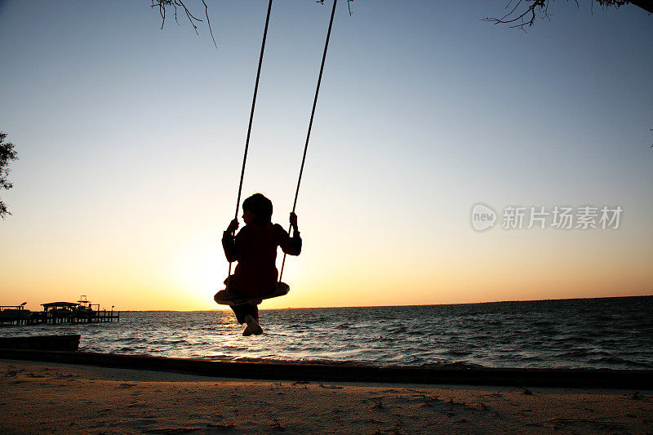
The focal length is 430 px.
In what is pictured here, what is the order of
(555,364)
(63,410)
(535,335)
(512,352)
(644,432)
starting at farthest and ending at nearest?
1. (535,335)
2. (512,352)
3. (555,364)
4. (63,410)
5. (644,432)

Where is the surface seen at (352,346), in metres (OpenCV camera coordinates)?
(1.55, 7.79, 25.78)

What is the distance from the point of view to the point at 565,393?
18.3 feet

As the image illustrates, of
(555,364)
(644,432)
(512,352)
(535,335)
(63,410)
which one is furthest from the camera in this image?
(535,335)

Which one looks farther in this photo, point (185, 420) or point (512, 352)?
point (512, 352)

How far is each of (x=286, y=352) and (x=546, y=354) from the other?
518 inches

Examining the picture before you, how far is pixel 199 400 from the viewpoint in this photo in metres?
5.39

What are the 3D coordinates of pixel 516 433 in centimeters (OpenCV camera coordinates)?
(181, 206, 407)

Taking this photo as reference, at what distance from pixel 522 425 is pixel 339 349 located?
2044cm

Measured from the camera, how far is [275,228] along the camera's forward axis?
4.56 metres

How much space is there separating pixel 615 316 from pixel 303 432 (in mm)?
63057

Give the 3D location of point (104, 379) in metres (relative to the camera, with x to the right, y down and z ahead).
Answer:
(-3.75, 2.75, 7.22)

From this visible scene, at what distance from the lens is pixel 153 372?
8.06 meters

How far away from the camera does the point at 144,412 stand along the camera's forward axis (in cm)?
481

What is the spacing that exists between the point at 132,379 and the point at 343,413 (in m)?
4.44

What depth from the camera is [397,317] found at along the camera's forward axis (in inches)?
2985

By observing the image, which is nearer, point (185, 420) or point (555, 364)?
point (185, 420)

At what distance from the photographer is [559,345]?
80.9 feet

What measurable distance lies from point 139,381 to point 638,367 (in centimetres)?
1830

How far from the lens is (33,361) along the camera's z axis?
940 cm

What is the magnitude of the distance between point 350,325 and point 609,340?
1224 inches

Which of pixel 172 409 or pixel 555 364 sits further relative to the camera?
pixel 555 364

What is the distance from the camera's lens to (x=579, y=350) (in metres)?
22.1
